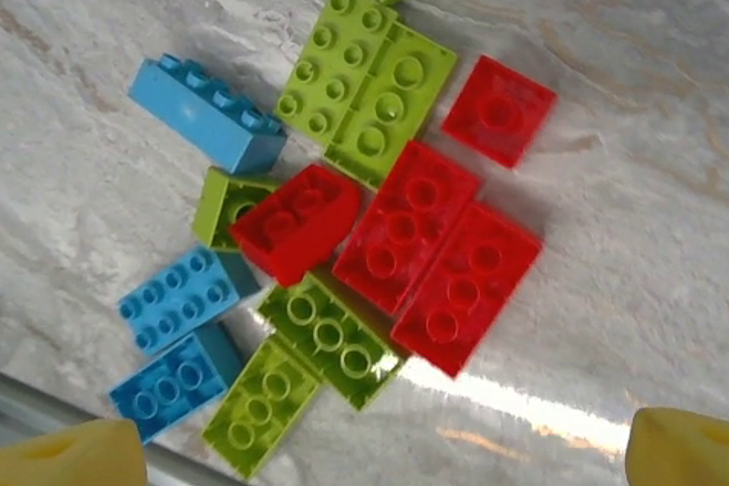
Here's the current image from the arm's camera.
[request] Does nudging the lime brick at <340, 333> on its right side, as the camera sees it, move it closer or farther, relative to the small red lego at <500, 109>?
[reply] farther
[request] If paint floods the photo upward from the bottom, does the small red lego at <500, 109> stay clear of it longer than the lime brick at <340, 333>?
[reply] yes
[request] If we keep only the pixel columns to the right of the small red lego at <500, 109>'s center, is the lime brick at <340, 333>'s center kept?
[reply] no
